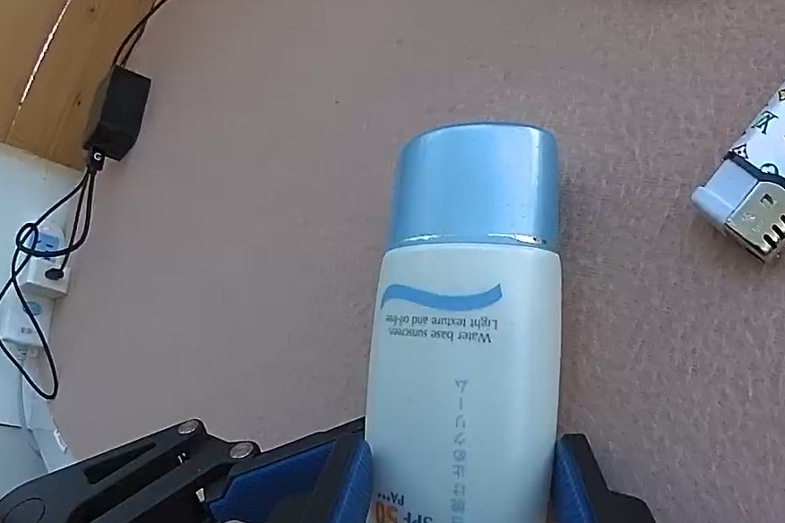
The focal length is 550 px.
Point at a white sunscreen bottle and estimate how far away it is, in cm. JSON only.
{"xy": [463, 379], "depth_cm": 11.4}
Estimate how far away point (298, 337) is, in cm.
19.1
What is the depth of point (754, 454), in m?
0.101
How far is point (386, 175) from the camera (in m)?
0.180
